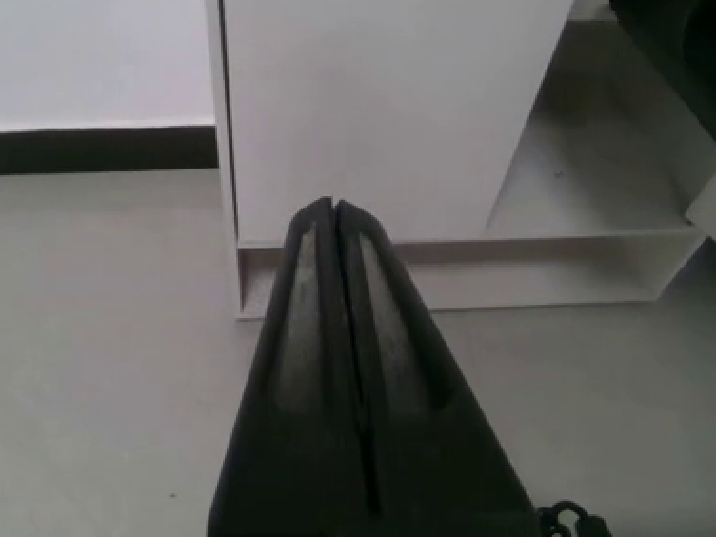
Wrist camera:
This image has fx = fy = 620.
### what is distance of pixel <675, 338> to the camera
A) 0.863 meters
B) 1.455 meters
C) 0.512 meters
A

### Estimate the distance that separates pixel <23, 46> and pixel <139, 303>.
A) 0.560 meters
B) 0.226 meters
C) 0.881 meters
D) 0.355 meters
D

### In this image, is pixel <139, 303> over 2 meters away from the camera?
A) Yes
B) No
B

